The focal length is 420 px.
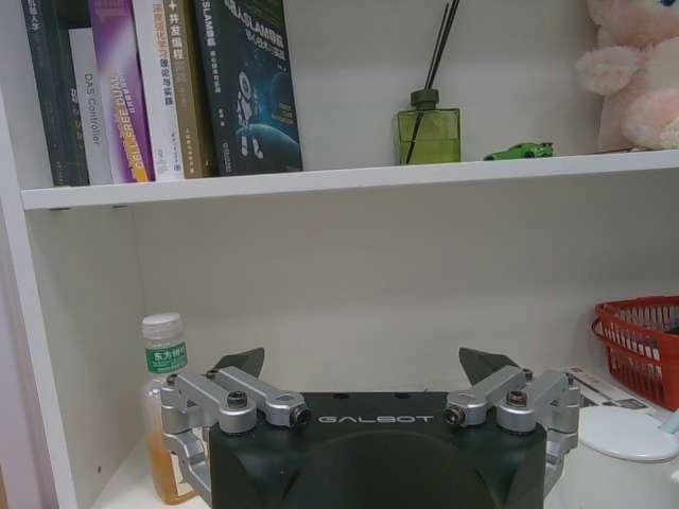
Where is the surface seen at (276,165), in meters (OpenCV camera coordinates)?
(-0.077, -0.113, 0.495)

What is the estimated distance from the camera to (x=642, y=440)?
355 mm

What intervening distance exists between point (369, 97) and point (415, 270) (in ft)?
0.90

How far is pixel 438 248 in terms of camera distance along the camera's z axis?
26.26 inches

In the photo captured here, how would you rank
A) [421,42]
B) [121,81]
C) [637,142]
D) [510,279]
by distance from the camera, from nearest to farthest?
1. [121,81]
2. [637,142]
3. [421,42]
4. [510,279]

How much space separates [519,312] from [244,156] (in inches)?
19.93

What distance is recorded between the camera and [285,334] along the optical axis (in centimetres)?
67.0

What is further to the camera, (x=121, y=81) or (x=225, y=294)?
(x=225, y=294)

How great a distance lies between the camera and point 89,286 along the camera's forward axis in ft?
1.60

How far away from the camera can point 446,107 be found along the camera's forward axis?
25.05 inches

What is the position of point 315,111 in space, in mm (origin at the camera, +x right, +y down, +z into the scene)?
(-39, -222, 617)

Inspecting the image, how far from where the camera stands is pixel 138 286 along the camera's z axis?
624 millimetres

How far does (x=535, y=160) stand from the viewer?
414 millimetres

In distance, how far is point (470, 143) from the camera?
646 millimetres

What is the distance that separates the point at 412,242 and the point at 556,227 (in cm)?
23.9

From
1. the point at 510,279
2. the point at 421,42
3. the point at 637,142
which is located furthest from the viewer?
the point at 510,279

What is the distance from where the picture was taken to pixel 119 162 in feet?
1.47

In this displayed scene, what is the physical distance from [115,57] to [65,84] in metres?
0.06

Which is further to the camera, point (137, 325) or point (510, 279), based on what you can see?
point (510, 279)

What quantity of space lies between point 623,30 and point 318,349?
0.63m

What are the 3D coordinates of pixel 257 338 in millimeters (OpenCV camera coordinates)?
(-135, 123, 667)

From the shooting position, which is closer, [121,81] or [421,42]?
[121,81]
